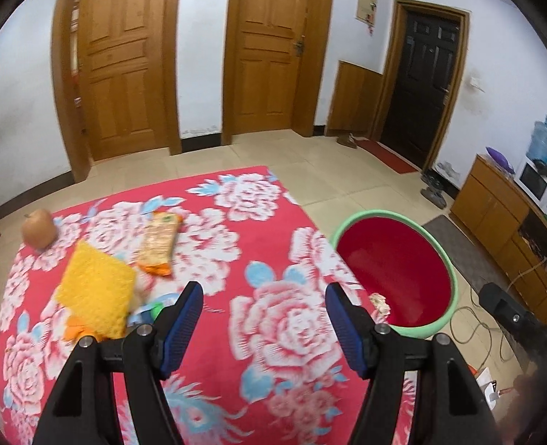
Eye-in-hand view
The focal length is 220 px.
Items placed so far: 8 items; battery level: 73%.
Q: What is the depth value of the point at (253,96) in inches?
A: About 74 in.
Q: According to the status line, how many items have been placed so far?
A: A total of 8 items have been placed so far.
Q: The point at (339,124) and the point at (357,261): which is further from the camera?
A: The point at (339,124).
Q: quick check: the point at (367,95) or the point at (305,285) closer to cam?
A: The point at (305,285).
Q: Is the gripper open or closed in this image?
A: The gripper is open.
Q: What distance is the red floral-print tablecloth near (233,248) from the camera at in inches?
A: About 11 in.
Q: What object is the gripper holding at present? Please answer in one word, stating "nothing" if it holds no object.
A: Nothing
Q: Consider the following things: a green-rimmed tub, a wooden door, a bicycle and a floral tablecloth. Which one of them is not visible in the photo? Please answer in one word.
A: Bicycle
